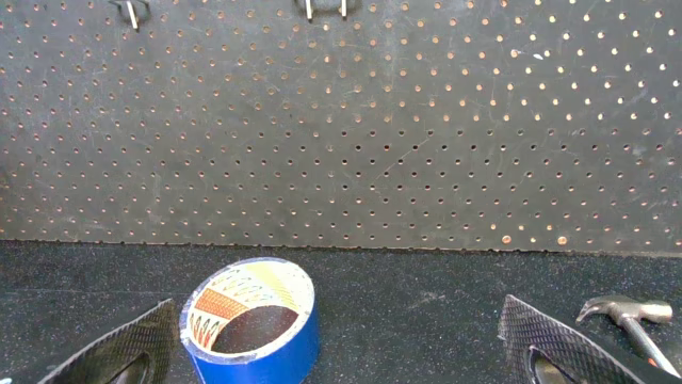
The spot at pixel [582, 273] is 0.000 metres above the tabletop.
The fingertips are 0.155 metres off the tabletop.
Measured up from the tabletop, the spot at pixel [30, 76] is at 0.173 metres.
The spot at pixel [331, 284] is 0.000 metres above the tabletop.
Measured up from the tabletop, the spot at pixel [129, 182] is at 0.068 metres.
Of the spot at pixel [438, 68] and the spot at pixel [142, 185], the spot at pixel [438, 68] is higher.
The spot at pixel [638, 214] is 0.041 metres above the tabletop.
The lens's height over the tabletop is 0.233 metres.
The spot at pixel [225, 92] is 0.154 metres above the tabletop.
